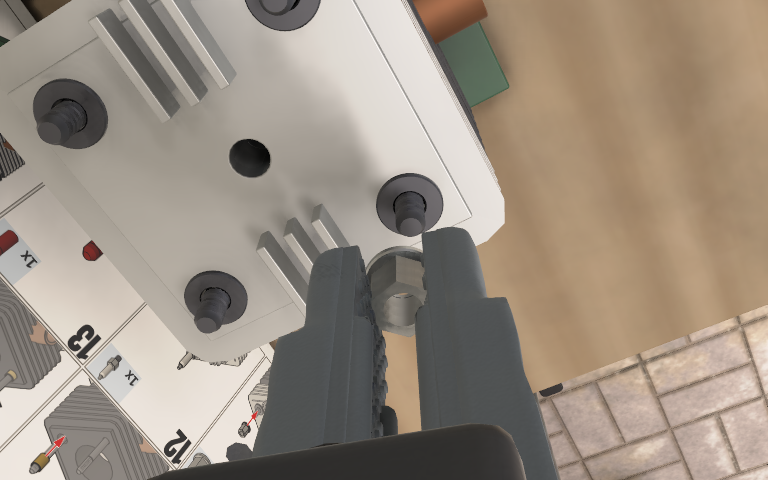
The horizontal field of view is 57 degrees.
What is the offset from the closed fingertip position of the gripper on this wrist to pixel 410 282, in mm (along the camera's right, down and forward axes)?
(2, -2, -8)

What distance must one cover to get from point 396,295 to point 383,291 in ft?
0.050

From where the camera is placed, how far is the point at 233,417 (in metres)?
0.415

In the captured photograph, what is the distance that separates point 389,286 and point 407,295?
0.016 meters

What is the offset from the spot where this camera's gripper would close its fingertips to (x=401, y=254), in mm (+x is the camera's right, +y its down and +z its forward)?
(0, -8, 0)

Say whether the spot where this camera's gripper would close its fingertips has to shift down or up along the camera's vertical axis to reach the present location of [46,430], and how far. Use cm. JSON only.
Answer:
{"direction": "down", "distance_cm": 7.8}

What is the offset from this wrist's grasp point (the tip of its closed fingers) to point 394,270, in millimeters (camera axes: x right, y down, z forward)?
(-2, -5, -5)

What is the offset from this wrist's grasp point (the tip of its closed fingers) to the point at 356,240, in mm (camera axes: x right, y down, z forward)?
(-12, -11, 47)

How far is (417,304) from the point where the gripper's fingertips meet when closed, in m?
0.005

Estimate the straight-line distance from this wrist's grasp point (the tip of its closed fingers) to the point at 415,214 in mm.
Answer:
33

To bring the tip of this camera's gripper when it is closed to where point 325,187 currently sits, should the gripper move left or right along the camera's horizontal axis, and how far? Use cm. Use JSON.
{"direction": "left", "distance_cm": 2.1}

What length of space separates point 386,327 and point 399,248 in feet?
0.059

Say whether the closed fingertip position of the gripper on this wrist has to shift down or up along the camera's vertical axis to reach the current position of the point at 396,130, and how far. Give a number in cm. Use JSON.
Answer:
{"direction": "up", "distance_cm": 4.1}

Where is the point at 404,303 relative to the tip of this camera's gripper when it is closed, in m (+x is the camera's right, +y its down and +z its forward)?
(0.001, 0.003, 0.004)

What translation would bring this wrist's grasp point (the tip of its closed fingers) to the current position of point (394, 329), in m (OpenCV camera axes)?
(-0.002, 0.008, -0.003)

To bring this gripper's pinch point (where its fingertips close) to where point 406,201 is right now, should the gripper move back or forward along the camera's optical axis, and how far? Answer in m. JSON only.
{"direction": "forward", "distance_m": 0.033}

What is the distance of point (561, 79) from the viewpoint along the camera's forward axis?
0.367 meters

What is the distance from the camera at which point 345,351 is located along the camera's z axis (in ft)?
0.391

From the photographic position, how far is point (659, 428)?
5.177ft

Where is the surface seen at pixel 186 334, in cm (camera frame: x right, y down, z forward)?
(-6.3, 3.0, 22.4)
